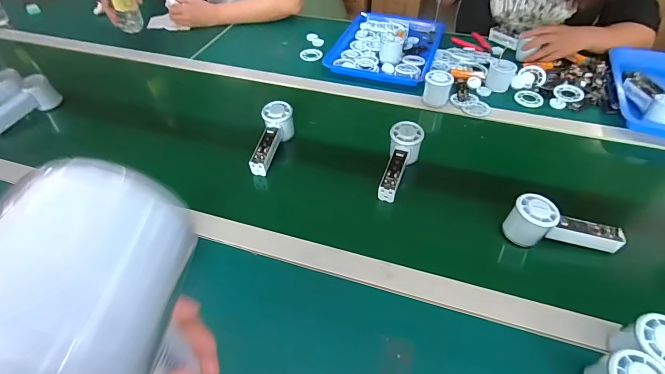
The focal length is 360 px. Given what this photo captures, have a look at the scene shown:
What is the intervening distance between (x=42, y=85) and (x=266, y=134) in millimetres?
542

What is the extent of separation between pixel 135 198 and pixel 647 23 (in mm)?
1262

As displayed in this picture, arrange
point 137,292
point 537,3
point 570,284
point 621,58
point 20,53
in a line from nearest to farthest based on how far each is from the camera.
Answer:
point 137,292 → point 570,284 → point 621,58 → point 537,3 → point 20,53

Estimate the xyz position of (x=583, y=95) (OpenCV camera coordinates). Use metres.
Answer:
(0.540, -0.197, 0.776)

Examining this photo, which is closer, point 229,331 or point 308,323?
point 229,331

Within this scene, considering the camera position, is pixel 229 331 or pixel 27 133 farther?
pixel 27 133

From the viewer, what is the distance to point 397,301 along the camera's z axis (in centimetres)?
44.9

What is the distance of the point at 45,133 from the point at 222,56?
0.46 meters

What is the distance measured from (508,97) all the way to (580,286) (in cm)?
45.7

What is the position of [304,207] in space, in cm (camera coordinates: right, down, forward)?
(-6.2, 4.7, 80.5)

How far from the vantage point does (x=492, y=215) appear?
0.57 metres

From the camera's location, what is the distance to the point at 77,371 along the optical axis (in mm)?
87

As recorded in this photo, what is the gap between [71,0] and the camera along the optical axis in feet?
3.77

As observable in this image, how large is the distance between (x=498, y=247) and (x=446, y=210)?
9.5cm

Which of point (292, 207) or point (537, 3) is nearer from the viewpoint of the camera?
point (292, 207)

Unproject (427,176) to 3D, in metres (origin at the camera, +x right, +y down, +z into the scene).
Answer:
(0.162, -0.017, 0.619)

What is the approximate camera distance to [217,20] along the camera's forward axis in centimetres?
106.7

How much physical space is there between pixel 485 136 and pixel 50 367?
2.733 feet

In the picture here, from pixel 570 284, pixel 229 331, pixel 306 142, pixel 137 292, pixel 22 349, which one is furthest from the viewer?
pixel 306 142

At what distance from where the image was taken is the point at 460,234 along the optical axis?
0.57 meters

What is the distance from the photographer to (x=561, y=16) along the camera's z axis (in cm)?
99.5

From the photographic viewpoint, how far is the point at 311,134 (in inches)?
29.86

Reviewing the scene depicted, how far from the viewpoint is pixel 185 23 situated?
106.4cm
